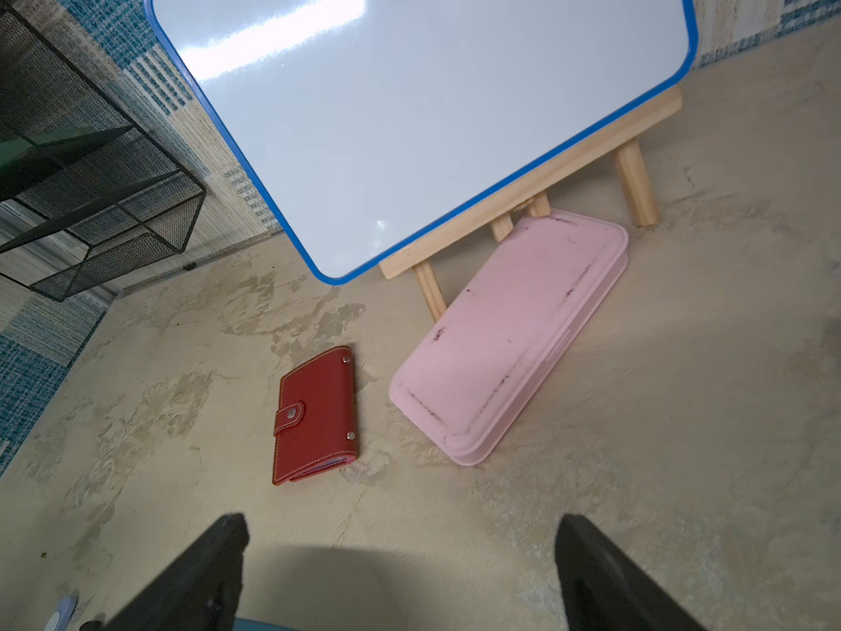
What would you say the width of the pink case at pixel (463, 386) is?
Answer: Something like 3.5 in.
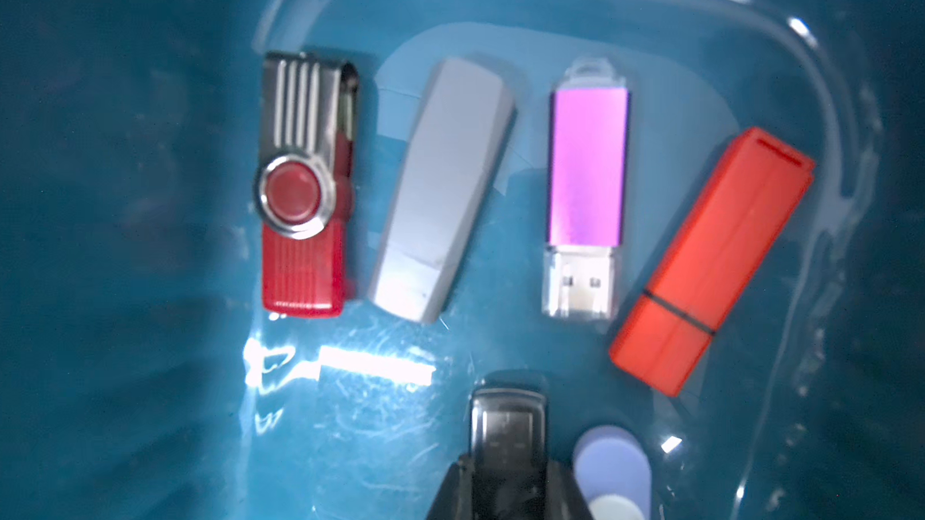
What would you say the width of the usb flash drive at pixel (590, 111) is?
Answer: Something like 0.6 in.
